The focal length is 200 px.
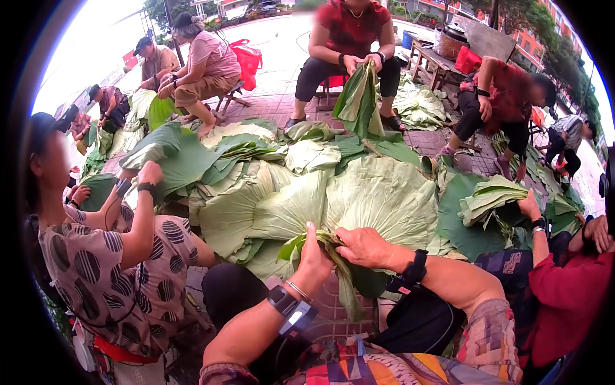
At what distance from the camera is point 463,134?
0.81 metres

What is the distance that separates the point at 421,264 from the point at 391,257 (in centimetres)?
5.7

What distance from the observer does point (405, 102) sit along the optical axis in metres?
1.28

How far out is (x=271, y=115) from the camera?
129.1 cm

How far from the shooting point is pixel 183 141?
67.5 centimetres

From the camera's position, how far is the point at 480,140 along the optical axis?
1.15 meters

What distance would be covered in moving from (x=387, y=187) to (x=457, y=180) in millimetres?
410

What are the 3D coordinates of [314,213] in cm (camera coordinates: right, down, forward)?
(-2.8, 8.7, 78.0)

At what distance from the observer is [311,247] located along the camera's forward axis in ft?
1.13

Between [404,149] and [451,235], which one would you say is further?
[404,149]

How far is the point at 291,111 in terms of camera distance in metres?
1.31

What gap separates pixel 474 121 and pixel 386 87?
1.830ft

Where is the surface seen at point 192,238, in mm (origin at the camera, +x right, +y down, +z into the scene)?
(-383, 138, 478)

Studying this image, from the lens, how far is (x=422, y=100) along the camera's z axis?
4.526ft

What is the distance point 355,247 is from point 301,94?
0.93 meters

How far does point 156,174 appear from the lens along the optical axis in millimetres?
439

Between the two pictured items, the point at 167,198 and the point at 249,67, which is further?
the point at 249,67

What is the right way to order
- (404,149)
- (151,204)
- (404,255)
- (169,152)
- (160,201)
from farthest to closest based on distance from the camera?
(404,149) > (169,152) > (160,201) > (151,204) > (404,255)

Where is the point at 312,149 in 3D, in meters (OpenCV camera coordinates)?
(-0.046, -0.200, 0.915)

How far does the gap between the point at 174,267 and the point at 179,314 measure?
6.12 inches

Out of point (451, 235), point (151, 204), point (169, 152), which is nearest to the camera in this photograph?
point (151, 204)

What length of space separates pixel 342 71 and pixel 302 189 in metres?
0.60

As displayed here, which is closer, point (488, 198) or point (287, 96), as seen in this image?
point (488, 198)
